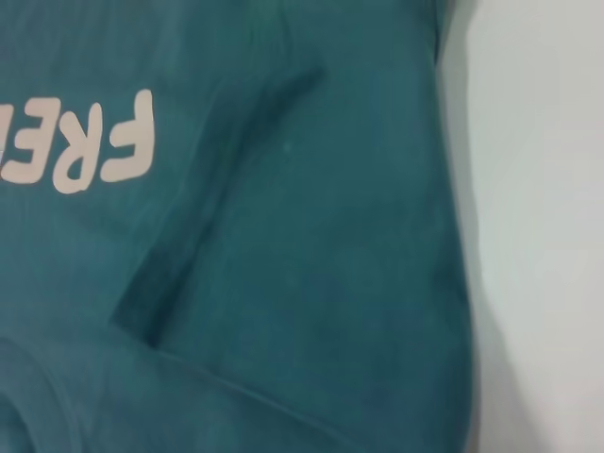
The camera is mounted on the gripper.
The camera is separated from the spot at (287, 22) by 28.0 cm.
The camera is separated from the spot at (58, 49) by 35.6 cm.
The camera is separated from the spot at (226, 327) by 25.1 cm.
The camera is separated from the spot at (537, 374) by 19.5 cm.
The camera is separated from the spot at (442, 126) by 23.2 cm.
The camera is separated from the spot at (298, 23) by 27.6 cm.
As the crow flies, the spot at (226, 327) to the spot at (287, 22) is 14.9 cm.
